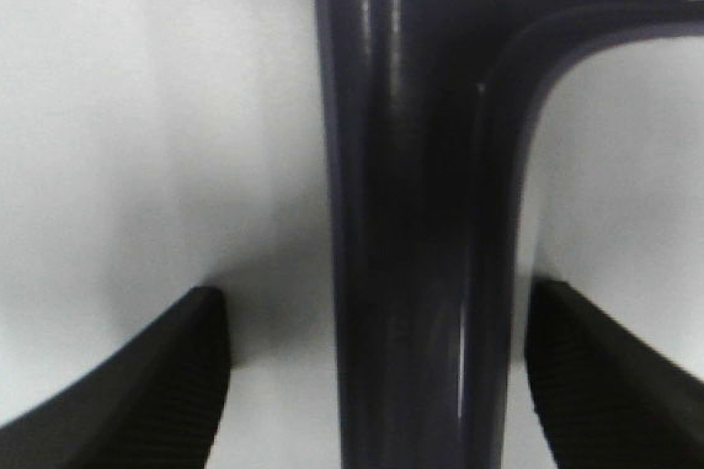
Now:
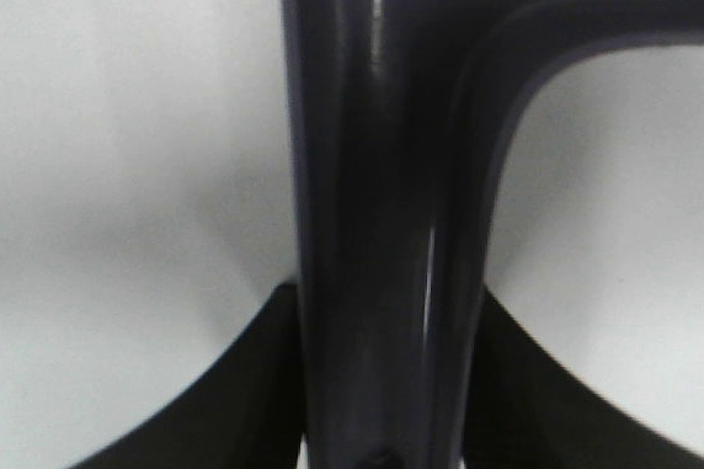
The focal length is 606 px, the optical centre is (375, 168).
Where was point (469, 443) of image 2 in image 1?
on the gripper
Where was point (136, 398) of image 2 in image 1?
[270, 439]
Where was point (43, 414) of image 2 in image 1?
hidden
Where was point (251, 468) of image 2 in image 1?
on the gripper
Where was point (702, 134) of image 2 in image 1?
out of view
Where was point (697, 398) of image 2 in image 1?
out of view
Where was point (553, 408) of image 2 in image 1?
on the gripper
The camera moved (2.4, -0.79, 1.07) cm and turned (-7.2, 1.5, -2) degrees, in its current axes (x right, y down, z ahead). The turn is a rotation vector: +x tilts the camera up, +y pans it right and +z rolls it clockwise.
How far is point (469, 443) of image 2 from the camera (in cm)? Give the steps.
Same point in image 1: it moves with the camera, so can't triangulate
Estimated depth ≈ 10.5 cm
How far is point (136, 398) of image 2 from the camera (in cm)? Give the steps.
Same point in image 1: (270, 439)
Lens distortion: small
With the camera's turn undone = (270, 439) rotated by (7.2, -1.5, 2) degrees = (251, 349)
Shift in x = 251 - 136 = 115 px
Pixels from centre = 251 - 375 = -124 px
Depth = (focal length × move right - pixels from centre × move ahead) / shift = (606 × 2.4 - (-124) × 1.07) / 115 = (1454.4 - (-132.68)) / 115 = 1587.08 / 115 = 13.8 cm
